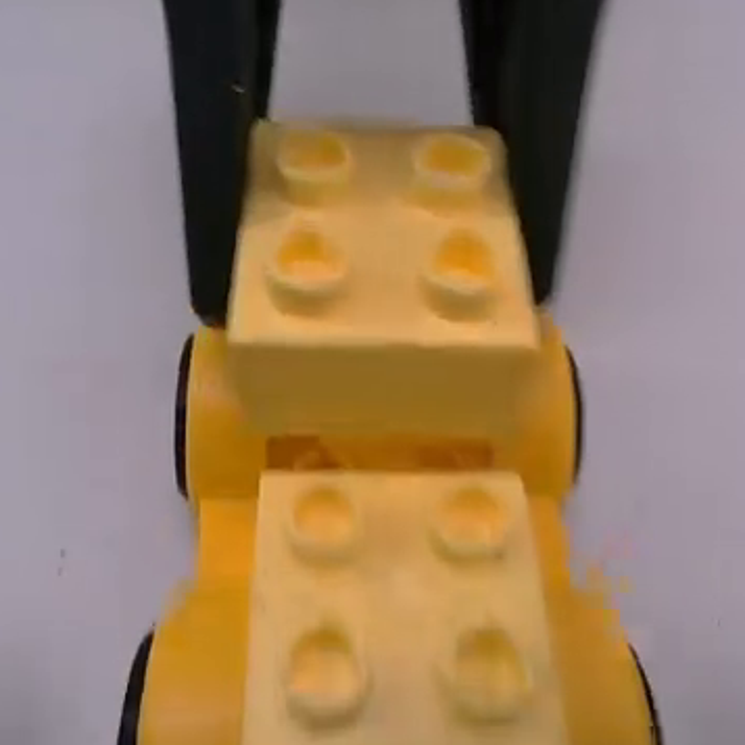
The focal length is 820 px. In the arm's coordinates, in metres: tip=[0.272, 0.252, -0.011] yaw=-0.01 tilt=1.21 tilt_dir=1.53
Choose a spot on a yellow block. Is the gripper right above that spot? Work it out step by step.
Yellow block: at (387, 378)
Where the gripper would land: (361, 601)
Error right in the picture ≈ 0.002 m
Error up in the picture ≈ 0.013 m
Picture right, in the arm's axes = (cos(yaw), sin(yaw)) = (cos(-0.01), sin(-0.01)) = (1.000, -0.010)
Picture up, in the arm's axes = (-sin(yaw), cos(yaw)) = (0.010, 1.000)
Move = error right × picture right + error up × picture up = 0.002 × (1.000, -0.010) + 0.013 × (0.010, 1.000) = (0.002, 0.013) m
Target = tip + move = (0.272, 0.252) + (0.002, 0.013) = (0.274, 0.265) m
Distance to move = √(0.002² + 0.013²) = 0.013 m
Lined up (within 0.02 m)? 0.013 < 0.02, so yes
